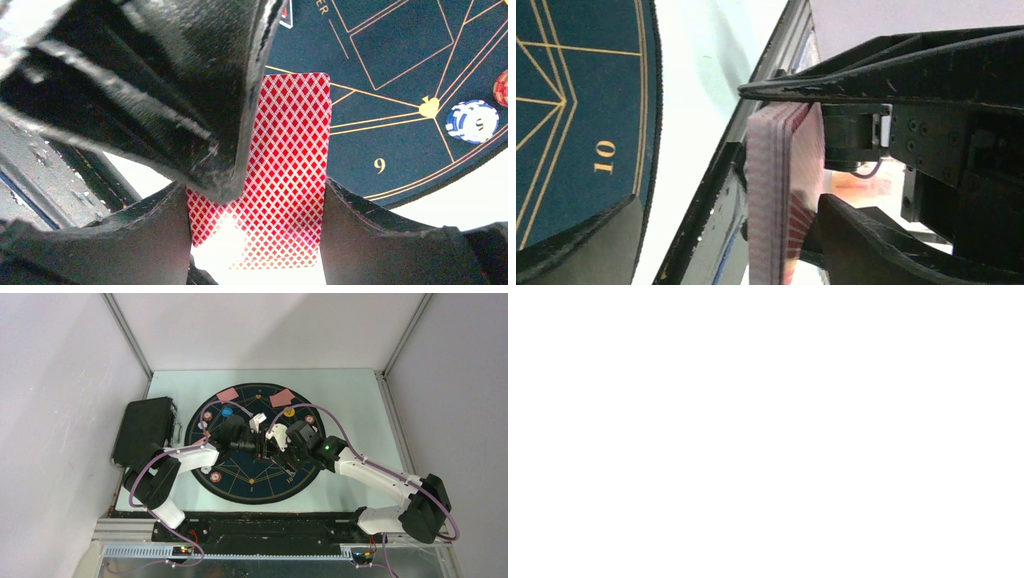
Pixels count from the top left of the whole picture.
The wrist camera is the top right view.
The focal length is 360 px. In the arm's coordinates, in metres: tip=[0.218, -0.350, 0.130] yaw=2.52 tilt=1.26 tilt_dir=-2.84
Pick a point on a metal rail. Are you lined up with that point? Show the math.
Metal rail: at (710, 272)
Spot straight below the gripper: (725, 198)
Gap right in the image ≈ 0.192 m (measured in the arm's xy plane; from this camera angle, the point appears left of the landing spot)
Gap up in the image ≈ -0.111 m
Image right, in the arm's axes = (cos(yaw), sin(yaw)) = (cos(2.52), sin(2.52)) = (-0.813, 0.582)
Image up, in the arm's axes = (-sin(yaw), cos(yaw)) = (-0.582, -0.813)
Move = gap right * image right + gap up * image up = 0.192 * (-0.813, 0.582) + (-0.111) * (-0.582, -0.813) = (-0.091, 0.202) m
Goal = tip + move = (0.218, -0.350) + (-0.091, 0.202) = (0.127, -0.148) m
Distance to move = sqrt((-0.091)^2 + 0.202^2) = 0.222 m
Lined up (within 0.02 m)? 0.222 >= 0.02, so no
